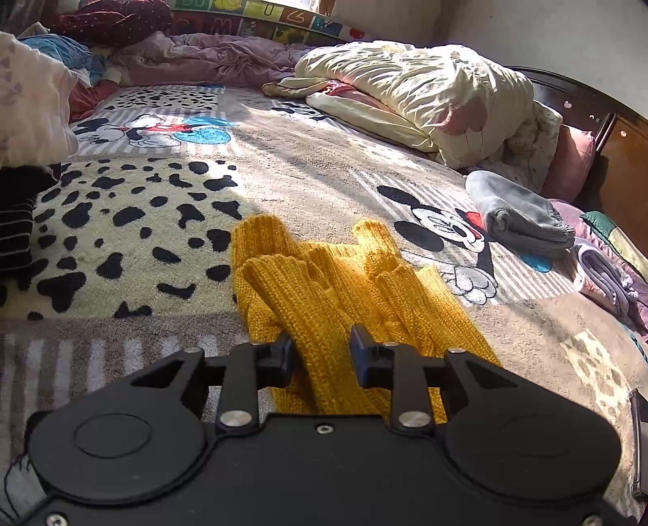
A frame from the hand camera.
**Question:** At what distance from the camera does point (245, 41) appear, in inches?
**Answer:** approximately 36.7 inches

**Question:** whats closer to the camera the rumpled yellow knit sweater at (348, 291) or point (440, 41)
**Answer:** the rumpled yellow knit sweater at (348, 291)

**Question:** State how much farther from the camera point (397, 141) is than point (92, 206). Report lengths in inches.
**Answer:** approximately 19.5 inches

